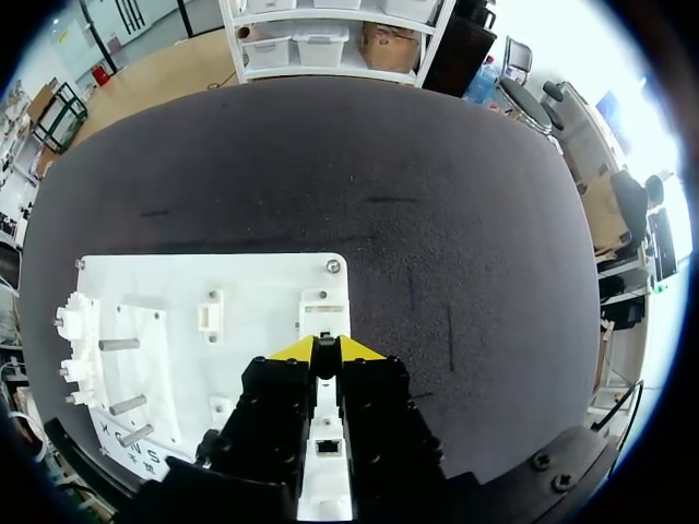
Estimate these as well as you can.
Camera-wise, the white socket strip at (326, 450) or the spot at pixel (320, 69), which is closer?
The white socket strip at (326, 450).

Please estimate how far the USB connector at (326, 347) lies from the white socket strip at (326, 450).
~8.3 centimetres.

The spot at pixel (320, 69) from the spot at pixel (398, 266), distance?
~130.1 centimetres.

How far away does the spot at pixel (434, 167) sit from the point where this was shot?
~19.5 centimetres.

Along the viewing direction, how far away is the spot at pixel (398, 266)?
~16.8 centimetres.

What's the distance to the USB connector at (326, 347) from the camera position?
~9.8 centimetres.

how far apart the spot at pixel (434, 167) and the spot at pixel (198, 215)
~21.6 centimetres.

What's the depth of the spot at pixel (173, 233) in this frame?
~16.0 centimetres.

